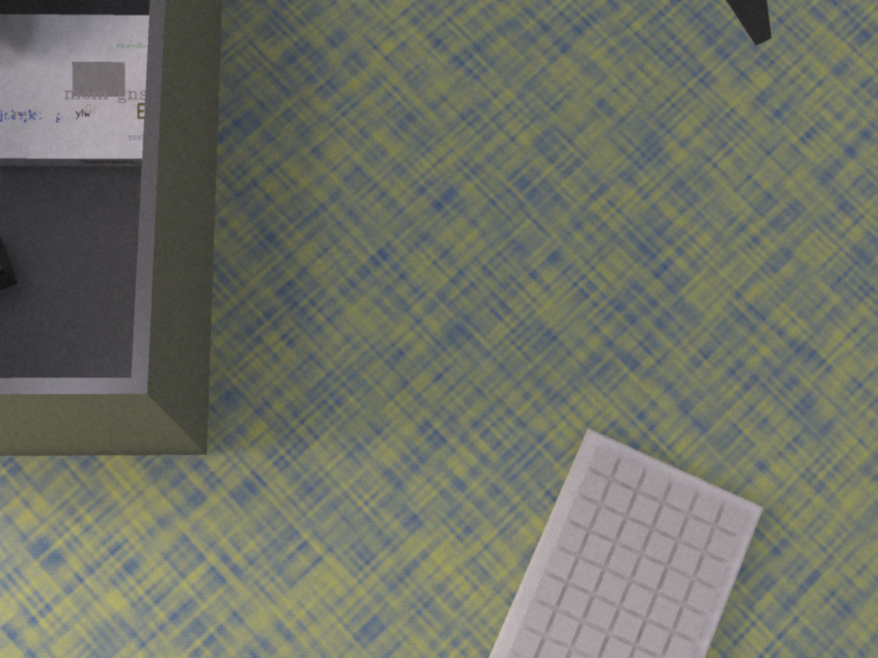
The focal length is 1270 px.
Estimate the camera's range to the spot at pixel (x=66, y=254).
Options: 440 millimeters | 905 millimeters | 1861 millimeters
905 millimeters
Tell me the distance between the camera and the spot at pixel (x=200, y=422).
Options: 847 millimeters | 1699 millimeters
847 millimeters
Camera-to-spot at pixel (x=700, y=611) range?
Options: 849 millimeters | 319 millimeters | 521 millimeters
849 millimeters
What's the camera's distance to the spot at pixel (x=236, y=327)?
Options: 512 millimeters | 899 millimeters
899 millimeters
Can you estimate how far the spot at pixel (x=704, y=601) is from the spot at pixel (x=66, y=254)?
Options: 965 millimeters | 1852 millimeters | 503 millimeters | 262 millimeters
503 millimeters
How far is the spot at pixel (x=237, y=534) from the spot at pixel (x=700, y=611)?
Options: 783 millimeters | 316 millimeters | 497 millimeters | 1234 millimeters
316 millimeters
